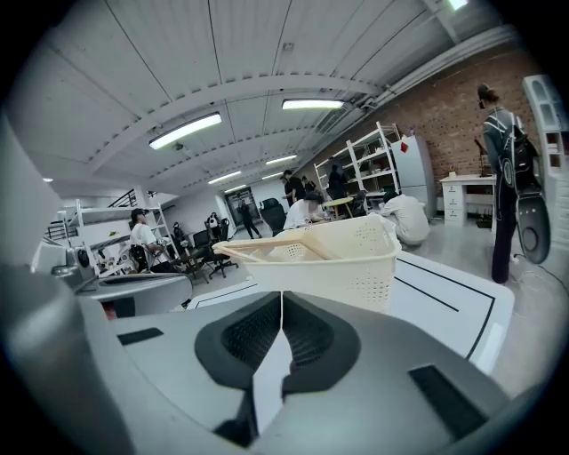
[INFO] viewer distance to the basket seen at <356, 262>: 214 mm.
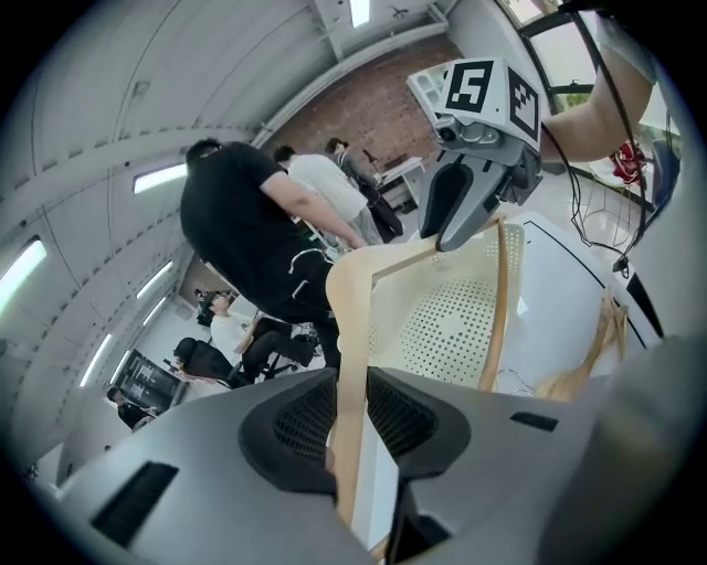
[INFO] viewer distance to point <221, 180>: 401 mm.
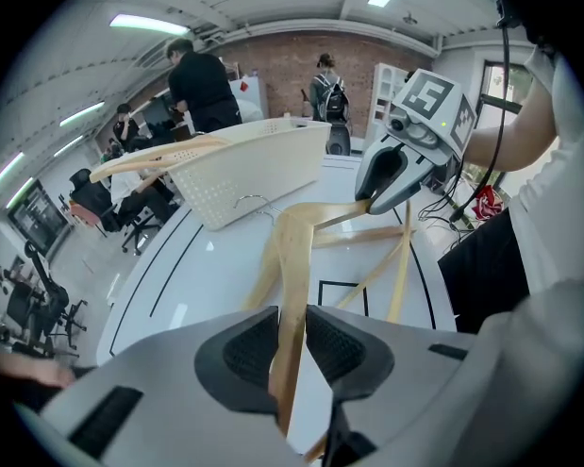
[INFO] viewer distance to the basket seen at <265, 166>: 249 mm.
